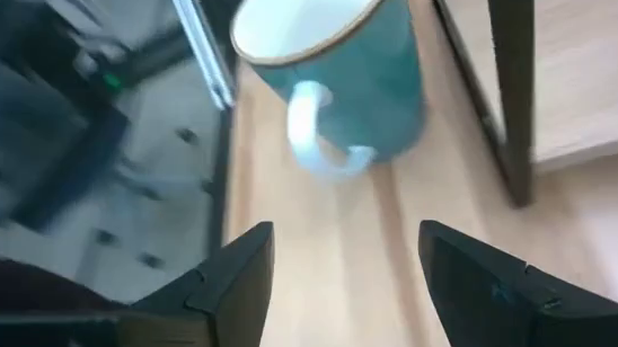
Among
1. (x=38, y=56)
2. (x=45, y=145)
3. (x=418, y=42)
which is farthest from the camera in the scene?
(x=45, y=145)

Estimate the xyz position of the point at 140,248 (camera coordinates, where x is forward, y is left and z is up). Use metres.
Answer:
(1.487, 0.686, -0.305)

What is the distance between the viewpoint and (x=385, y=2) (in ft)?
0.541

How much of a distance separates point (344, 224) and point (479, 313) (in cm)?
17.7

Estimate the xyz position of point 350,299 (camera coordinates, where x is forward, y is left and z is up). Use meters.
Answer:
(0.225, -0.025, -0.077)

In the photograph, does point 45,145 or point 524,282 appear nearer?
point 524,282

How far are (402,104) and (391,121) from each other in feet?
0.039

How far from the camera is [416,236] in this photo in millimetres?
224

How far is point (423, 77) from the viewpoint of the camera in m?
0.277

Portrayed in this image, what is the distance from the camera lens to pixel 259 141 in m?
0.329

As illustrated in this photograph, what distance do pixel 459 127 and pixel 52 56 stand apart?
49.3 cm

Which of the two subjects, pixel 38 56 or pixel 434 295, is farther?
pixel 38 56

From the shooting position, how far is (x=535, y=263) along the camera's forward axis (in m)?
0.188

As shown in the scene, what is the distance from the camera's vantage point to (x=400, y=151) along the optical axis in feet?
0.832

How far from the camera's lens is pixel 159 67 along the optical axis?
46.7 cm

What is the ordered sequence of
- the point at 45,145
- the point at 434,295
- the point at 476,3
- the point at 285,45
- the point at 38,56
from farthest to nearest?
the point at 45,145, the point at 38,56, the point at 476,3, the point at 285,45, the point at 434,295

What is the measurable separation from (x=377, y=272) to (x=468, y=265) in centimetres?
15.4

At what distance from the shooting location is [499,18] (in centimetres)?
9.9

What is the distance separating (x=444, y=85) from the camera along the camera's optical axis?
26.5cm

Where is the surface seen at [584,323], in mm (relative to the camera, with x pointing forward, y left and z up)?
(49, -37, -20)

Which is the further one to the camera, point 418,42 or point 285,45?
point 418,42

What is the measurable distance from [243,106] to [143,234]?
135.0 cm

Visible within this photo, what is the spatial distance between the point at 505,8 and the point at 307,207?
19.7cm
